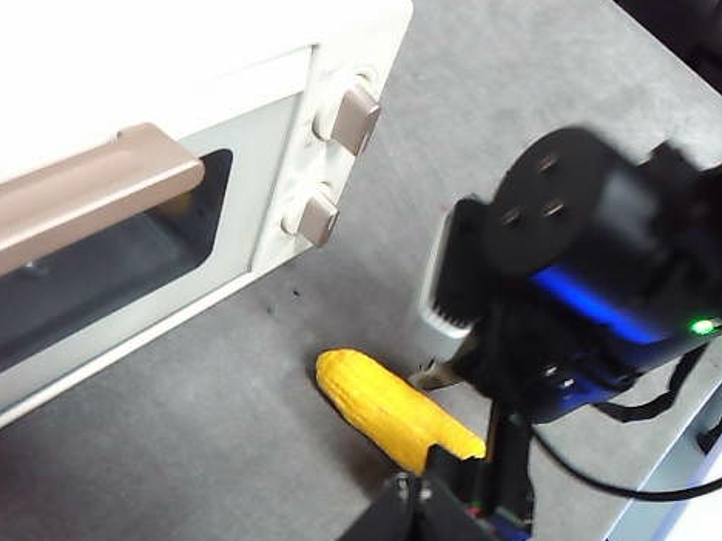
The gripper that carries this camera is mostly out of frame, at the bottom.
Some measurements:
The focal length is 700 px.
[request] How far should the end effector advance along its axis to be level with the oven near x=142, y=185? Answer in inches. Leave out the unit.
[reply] 4.9
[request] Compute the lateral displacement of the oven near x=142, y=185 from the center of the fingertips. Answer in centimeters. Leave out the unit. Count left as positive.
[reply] 8.8
